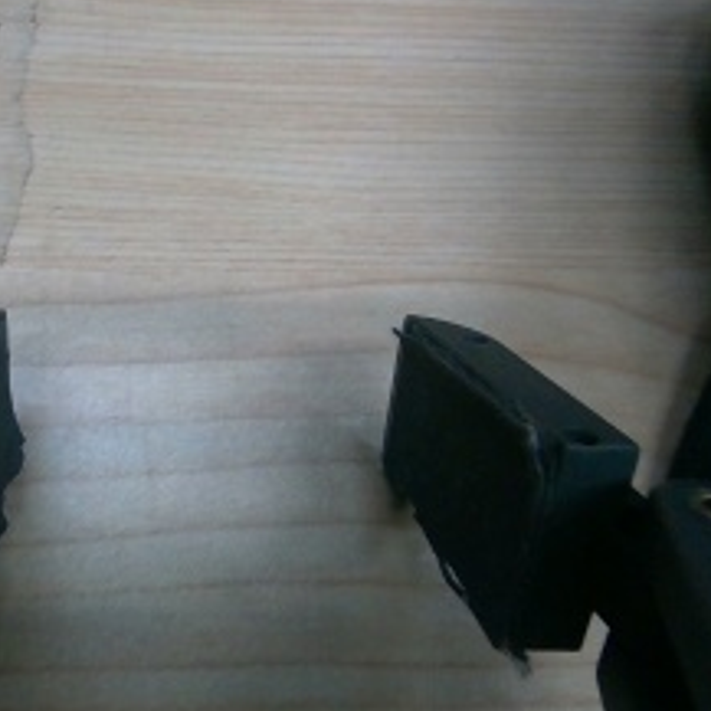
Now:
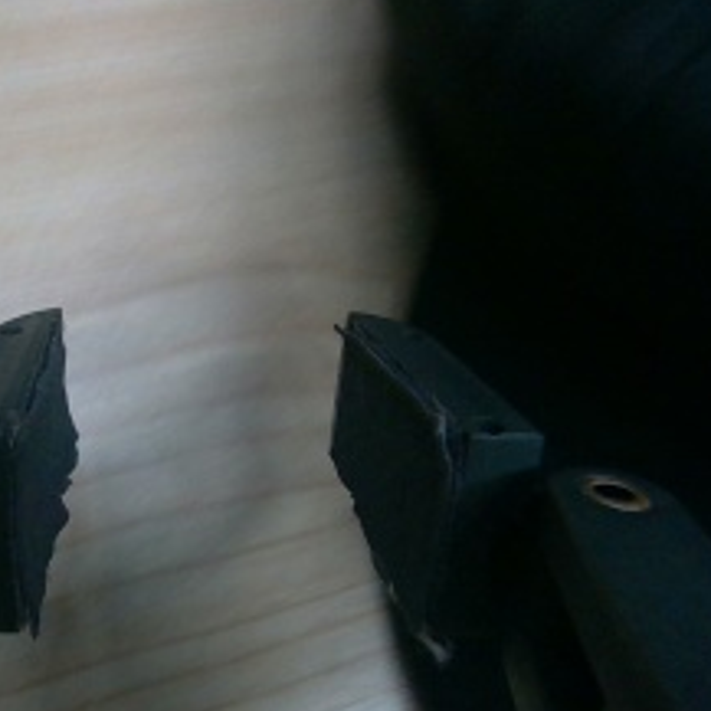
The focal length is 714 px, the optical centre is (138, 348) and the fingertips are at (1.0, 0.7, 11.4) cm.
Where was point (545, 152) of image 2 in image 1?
out of view
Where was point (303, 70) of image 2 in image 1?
[611, 86]
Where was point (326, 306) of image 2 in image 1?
[601, 338]
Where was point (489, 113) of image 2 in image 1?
out of view
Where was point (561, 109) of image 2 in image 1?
out of view
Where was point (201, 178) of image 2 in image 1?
[474, 176]
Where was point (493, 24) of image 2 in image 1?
out of view
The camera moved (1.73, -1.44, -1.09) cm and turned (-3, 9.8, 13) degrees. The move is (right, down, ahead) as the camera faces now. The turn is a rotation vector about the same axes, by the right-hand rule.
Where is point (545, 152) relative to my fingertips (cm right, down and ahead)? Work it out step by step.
Match in image 1: out of view, so can't triangulate
Depth ≈ 12.4 cm
Right of the camera = (x - centre x) × depth / focal length = (545 - 138) × 12.4 / 714 = 7.1 cm
Down from the camera = (y - centre y) × depth / focal length = (152 - 348) × 12.4 / 714 = -3.4 cm
From the fingertips = (right, down, depth) - fingertips = (7.1, -3.4, 12.4) - (1.0, 0.7, 11.4) = (6.1, -4.1, 1.0) cm
Between the fingers? no
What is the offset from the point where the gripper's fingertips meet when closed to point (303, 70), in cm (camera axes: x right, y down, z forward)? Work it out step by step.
Match in image 1: (611, 86)
Lens distortion: small
Without the rotation = (611, 86) rotated by (3, -9.8, -13) degrees = (393, -14)
Parallax in x = 393 - 303 = 90 px
Pixels from centre = 393 - 138 = 255 px
Depth = (focal length × move right - pixels from centre × move ahead) / parallax = (714 × 1.73 - 255 × (-1.09)) / 90 = (1235.22 - (-277.95)) / 90 = 1513.17 / 90 = 16.8 cm
Right of the camera = (x - centre x) × depth / focal length = (303 - 138) × 16.8 / 714 = 3.9 cm
Down from the camera = (y - centre y) × depth / focal length = (70 - 348) × 16.8 / 714 = -6.5 cm
From the fingertips = (right, down, depth) - fingertips = (3.9, -6.5, 16.8) - (1.0, 0.7, 11.4) = (2.9, -7.2, 5.4) cm
Between the fingers? no
